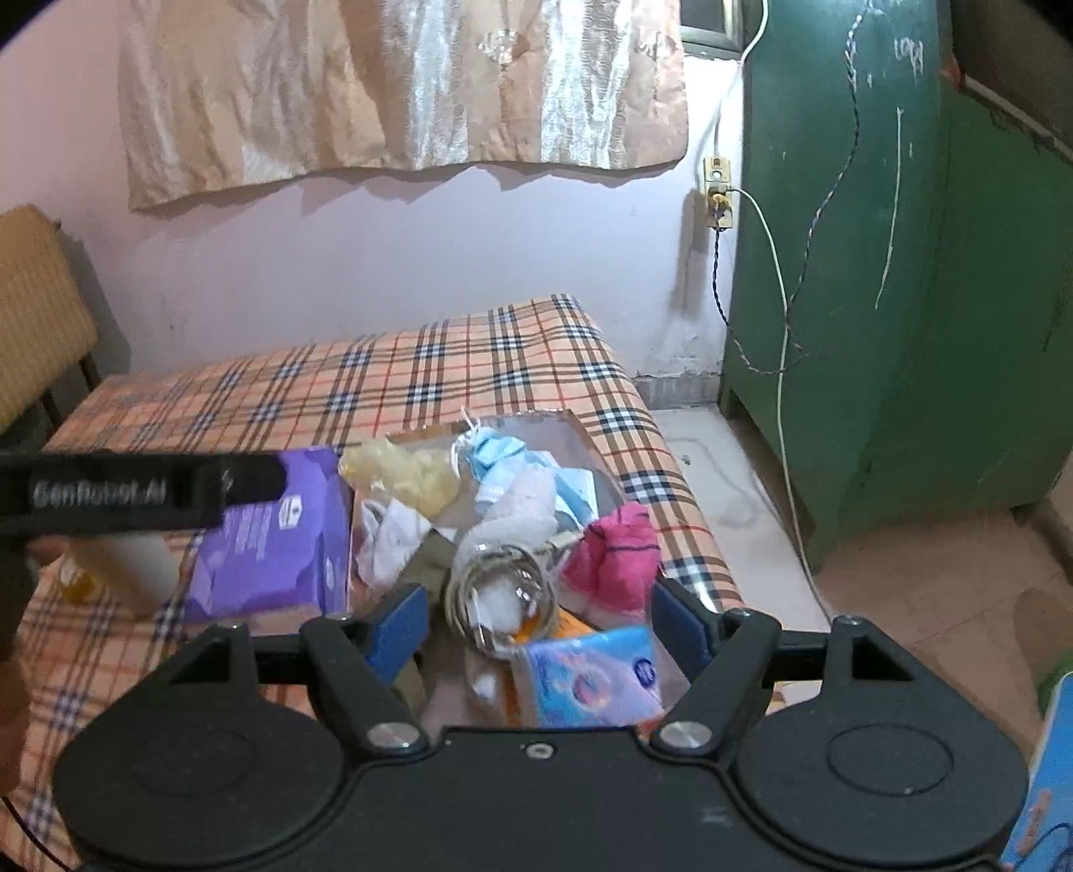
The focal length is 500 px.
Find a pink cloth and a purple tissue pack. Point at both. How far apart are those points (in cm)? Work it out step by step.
Pink cloth: pixel (612, 567), depth ≈ 27.9 cm
Purple tissue pack: pixel (273, 567), depth ≈ 25.7 cm
Offset across the image ≈ 19.5 cm
Depth offset = 27.9 - 25.7 = 2.2 cm
Straight-line distance = sqrt(offset across the image^2 + depth offset^2) = sqrt(19.5^2 + 2.2^2) = 19.6 cm
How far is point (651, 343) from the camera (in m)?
1.182
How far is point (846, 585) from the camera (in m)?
0.805
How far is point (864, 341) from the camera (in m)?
0.621
